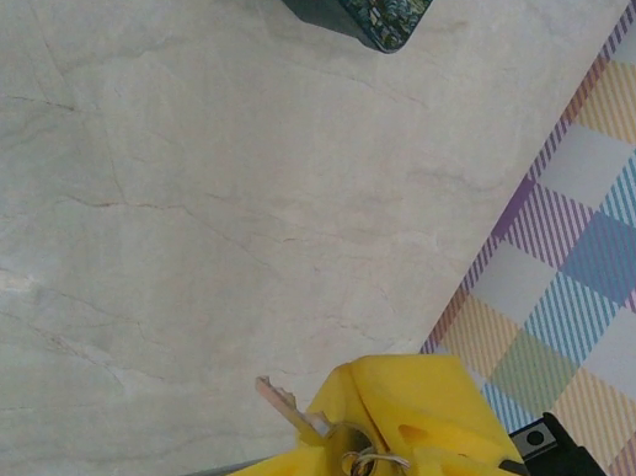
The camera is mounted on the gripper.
Operator: Is the fingertip distance to the key located at [345, 440] shorter than 1 inch? Answer yes or no.
Robot: Yes.
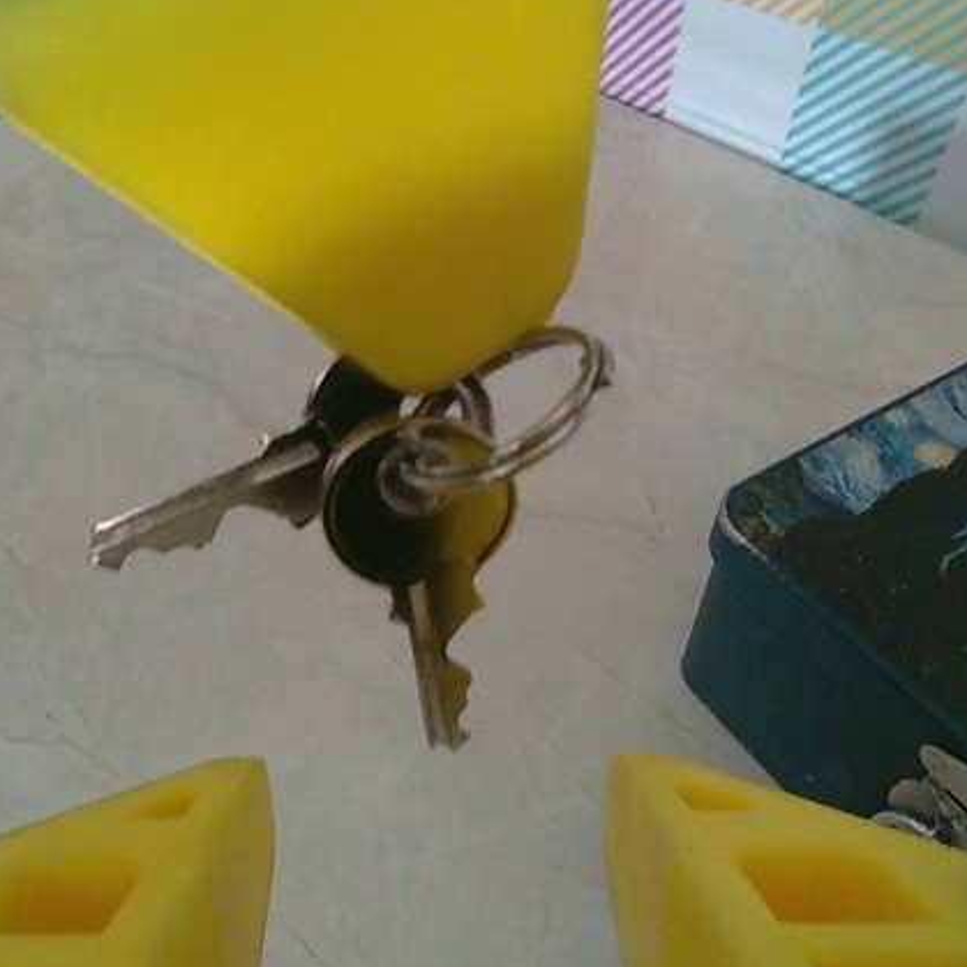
Operator: Is the fingertip distance to the starry-night tin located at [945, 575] shorter than 3 inches? Answer yes or no.
Robot: No.
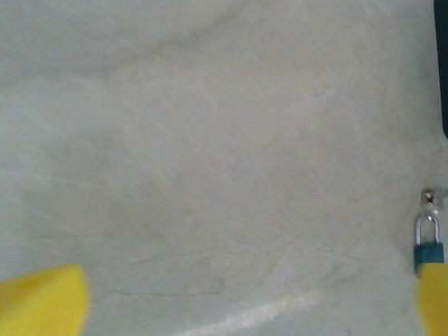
Operator: Is the fingertip distance to the tiny padlock shorter than 4 inches? Answer yes or no.
Robot: No.
